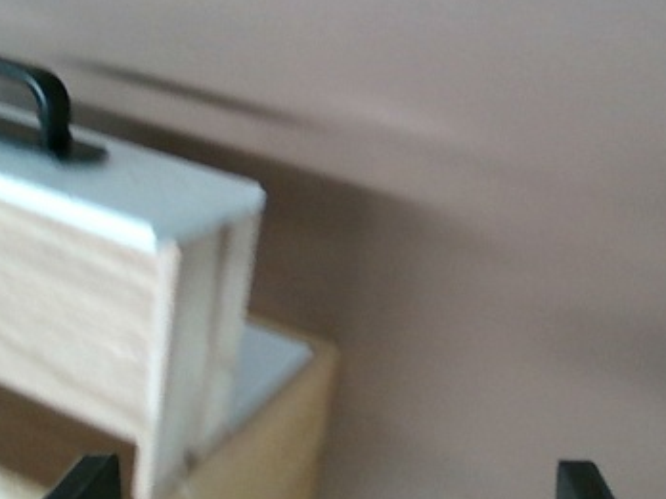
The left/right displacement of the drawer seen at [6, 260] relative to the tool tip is 18.2 centimeters to the left.
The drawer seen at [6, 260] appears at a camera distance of 37.1 centimeters.
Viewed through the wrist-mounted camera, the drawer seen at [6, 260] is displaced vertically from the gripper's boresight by 0.8 centimeters up.
